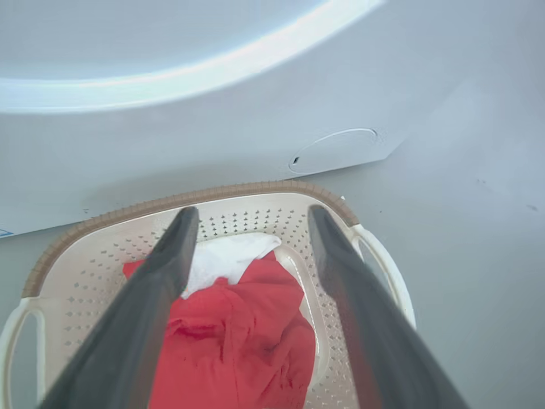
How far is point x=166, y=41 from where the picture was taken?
about 17.6 centimeters
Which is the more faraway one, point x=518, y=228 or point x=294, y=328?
point x=518, y=228
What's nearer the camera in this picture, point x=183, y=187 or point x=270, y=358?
point x=270, y=358
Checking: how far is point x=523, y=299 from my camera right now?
about 41.3 centimeters
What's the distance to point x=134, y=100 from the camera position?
about 19.6 centimeters
